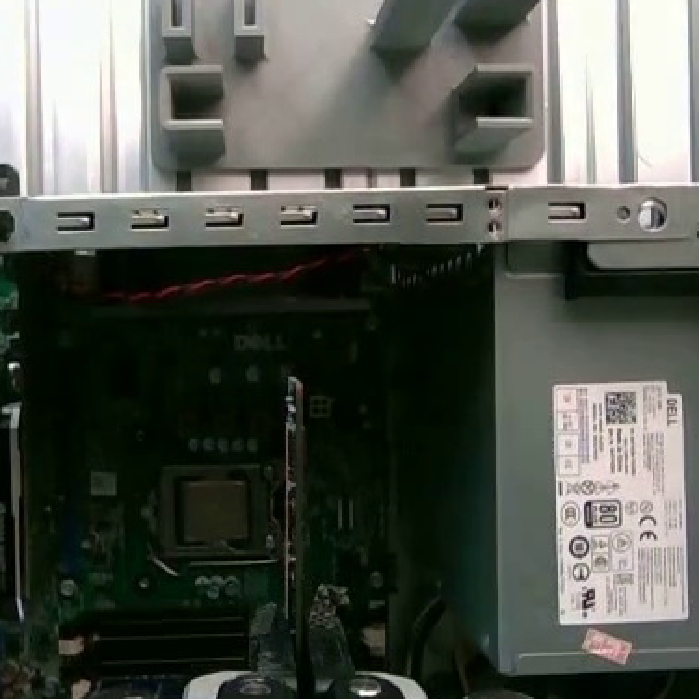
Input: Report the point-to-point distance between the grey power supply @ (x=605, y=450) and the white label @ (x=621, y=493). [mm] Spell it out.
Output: Fifteen millimetres.
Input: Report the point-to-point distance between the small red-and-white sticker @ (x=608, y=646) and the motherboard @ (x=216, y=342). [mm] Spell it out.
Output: Two hundred fifteen millimetres.
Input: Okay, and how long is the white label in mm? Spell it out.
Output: Seventy-seven millimetres.
